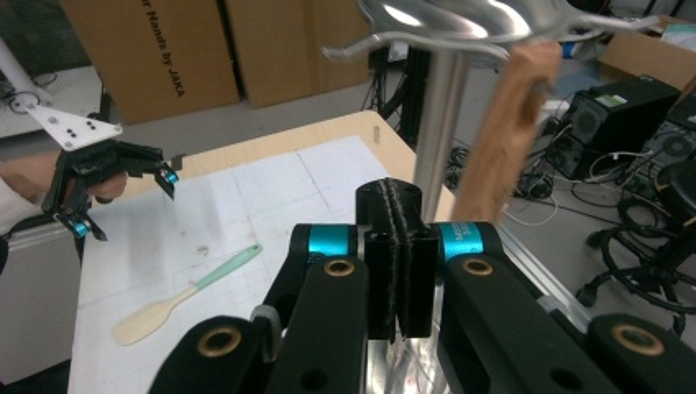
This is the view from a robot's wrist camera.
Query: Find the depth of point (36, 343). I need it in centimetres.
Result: It's 106.5 centimetres away.
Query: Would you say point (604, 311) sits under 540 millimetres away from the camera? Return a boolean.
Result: false
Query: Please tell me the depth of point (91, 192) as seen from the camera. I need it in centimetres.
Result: 46.7 centimetres or so.
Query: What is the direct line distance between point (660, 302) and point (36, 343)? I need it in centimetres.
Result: Best guess: 180.9 centimetres.
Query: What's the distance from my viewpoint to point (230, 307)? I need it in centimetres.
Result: Roughly 47.0 centimetres from the viewpoint.
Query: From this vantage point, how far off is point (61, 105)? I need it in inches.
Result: About 74.1 inches.
